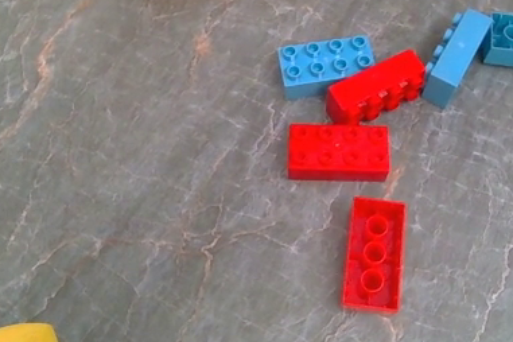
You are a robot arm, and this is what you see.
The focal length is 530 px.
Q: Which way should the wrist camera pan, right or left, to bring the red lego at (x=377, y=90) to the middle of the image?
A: Right.
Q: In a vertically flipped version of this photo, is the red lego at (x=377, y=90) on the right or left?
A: Right.
